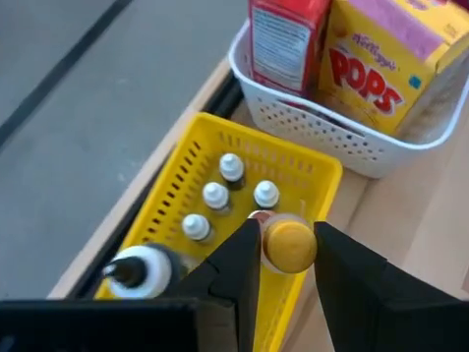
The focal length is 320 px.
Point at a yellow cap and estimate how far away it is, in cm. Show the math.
Pixel: (288, 235)
Edge pixels: (289, 219), (289, 272)
Span in the image = 272 - 219 = 53 px
Real span ≈ 1.6 cm
Depth = focal length × real span / span in the image = 320 × 1.6 / 53 = 9.7 cm
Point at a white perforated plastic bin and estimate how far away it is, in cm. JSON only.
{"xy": [288, 116], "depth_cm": 22.7}
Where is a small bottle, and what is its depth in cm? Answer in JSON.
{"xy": [231, 164], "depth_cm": 23.4}
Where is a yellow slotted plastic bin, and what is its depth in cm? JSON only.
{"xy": [304, 170], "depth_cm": 23.6}
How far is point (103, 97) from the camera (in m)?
1.311
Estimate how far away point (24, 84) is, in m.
1.364
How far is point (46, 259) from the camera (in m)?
1.106
